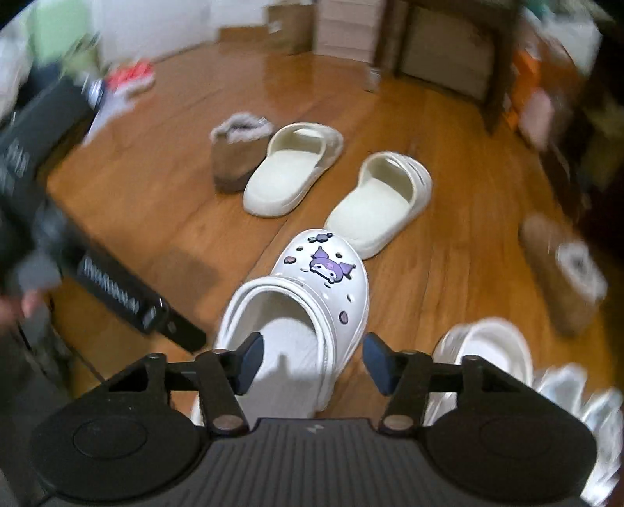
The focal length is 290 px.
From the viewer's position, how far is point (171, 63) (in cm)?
108.2

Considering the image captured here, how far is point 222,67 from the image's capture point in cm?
97.2

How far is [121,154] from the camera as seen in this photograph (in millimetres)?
534

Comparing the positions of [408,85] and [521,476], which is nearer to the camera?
[521,476]

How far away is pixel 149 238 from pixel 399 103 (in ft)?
2.71

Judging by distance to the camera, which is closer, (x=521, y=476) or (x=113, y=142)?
(x=521, y=476)

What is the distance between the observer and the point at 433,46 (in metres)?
0.88

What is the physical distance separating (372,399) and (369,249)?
0.19 metres

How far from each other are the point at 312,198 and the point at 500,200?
41.4 cm

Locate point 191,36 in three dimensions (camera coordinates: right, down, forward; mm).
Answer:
(-765, -1455, 1271)

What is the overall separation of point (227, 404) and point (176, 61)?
1.66 meters

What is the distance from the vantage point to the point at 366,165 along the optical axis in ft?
1.42

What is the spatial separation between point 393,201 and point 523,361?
0.30 m

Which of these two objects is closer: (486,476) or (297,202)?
(486,476)

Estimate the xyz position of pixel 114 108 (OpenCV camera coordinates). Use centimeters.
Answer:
(-69.7, -56.0, 72.7)

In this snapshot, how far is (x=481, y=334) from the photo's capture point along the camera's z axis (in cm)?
24.6

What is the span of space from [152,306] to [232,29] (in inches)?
80.91

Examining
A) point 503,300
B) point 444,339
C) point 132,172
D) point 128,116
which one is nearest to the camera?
point 444,339

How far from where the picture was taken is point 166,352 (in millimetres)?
287

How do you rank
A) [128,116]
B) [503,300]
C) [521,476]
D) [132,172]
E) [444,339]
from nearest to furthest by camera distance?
[521,476] < [444,339] < [503,300] < [132,172] < [128,116]

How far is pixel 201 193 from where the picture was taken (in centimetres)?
45.2

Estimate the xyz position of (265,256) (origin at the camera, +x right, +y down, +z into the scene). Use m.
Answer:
(-0.064, -0.017, 0.381)

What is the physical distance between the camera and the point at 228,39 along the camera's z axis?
1.44 meters
